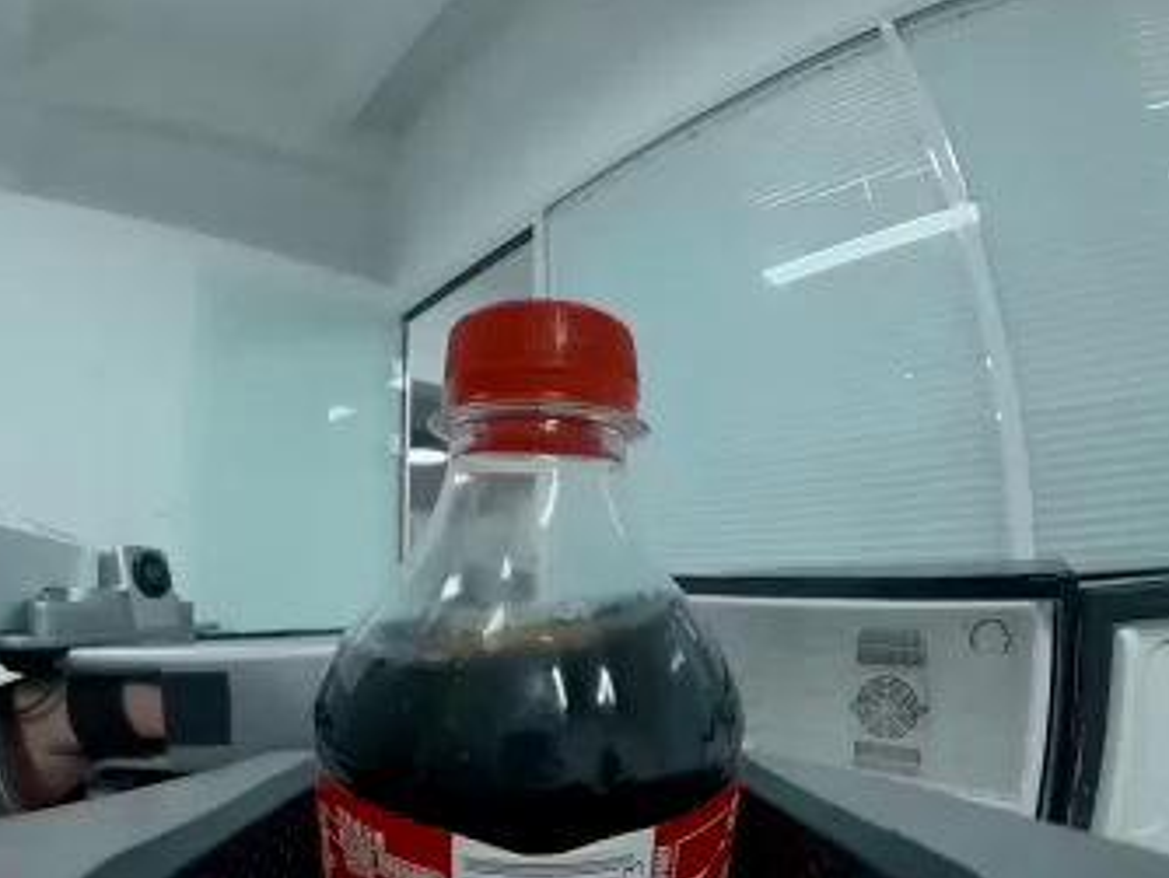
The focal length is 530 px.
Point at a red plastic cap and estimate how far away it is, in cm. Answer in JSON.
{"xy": [544, 351], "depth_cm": 8.3}
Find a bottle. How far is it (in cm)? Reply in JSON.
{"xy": [530, 722], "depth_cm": 6.7}
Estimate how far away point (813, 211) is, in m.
0.951
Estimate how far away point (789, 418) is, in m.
0.994
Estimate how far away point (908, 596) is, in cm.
40.6
